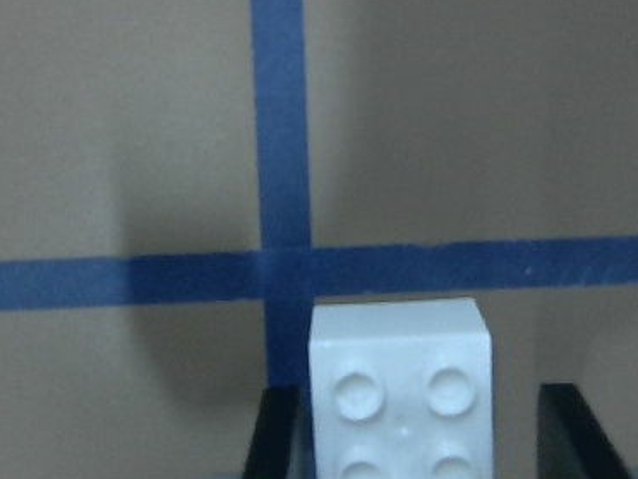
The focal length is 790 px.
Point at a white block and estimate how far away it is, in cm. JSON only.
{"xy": [400, 369], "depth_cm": 13.6}
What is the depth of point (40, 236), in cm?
15.5
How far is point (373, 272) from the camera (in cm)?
15.7
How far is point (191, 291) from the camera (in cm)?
15.7
